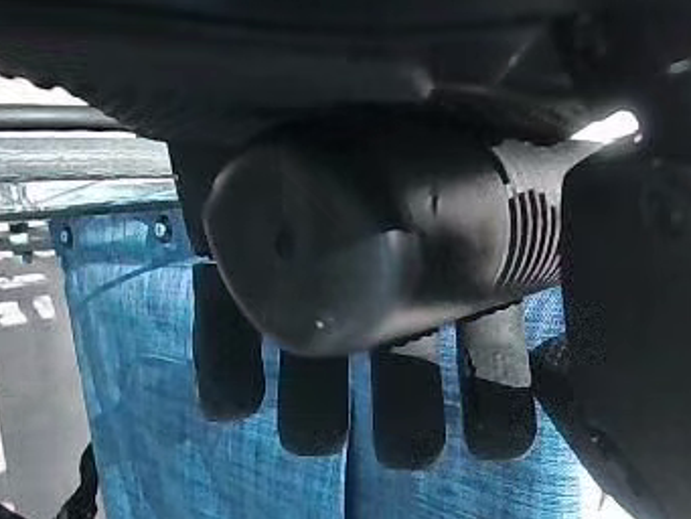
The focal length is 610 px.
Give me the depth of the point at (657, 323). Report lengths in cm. 6.6
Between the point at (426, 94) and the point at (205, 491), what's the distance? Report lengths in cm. 35.9
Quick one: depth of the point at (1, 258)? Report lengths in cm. 72.7
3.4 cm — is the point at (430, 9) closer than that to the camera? no
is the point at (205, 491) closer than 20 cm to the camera no
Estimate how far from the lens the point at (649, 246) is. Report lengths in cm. 6.4
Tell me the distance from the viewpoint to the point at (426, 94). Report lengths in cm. 6.8
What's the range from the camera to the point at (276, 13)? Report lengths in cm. 5.6
